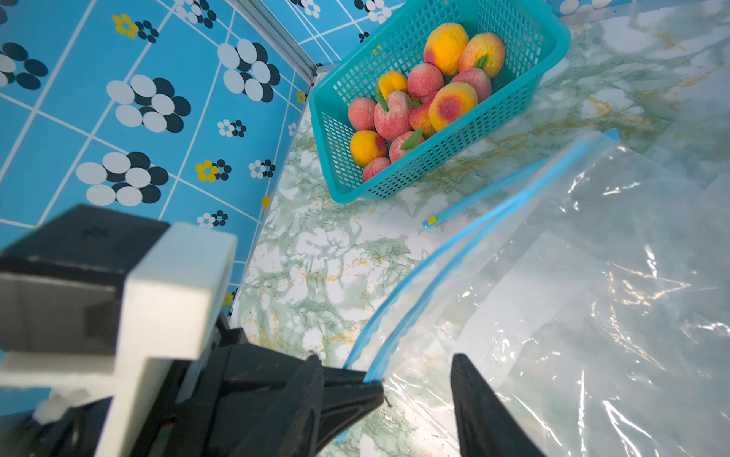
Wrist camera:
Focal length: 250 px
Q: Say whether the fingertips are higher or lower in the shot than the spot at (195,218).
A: lower
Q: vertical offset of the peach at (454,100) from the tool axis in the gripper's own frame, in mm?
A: 72 mm up
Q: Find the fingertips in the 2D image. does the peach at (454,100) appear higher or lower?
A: higher
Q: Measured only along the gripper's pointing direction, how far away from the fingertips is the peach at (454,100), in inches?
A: approximately 13.1 in
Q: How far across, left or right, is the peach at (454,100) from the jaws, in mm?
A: 103 mm to the right
